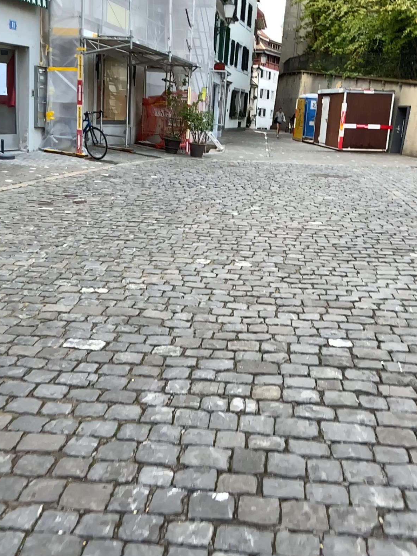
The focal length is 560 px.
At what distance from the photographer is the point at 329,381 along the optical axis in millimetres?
2708

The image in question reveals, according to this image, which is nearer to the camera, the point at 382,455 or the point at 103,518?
the point at 103,518

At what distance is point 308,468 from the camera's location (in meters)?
2.07

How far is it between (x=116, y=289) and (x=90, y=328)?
2.30 ft

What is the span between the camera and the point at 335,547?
1.71m

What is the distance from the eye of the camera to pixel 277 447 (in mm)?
2188

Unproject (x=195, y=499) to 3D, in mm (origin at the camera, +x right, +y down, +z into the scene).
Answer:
(-43, 744, 1896)

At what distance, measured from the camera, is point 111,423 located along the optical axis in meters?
2.33

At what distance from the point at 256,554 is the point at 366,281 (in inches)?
112

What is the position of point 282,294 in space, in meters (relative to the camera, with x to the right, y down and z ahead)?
(0.52, 0.12, 3.90)

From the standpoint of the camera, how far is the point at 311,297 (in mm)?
3859

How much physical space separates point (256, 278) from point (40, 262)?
1736 mm

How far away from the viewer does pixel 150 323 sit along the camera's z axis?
3.36m

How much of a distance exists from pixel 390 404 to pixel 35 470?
4.98 feet

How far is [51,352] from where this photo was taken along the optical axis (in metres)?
2.95

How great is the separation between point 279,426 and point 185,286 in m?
1.83

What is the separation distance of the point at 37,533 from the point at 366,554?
999 millimetres

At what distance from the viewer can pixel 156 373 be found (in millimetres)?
2756

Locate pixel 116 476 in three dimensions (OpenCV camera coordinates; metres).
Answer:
(-0.33, 0.70, 2.01)
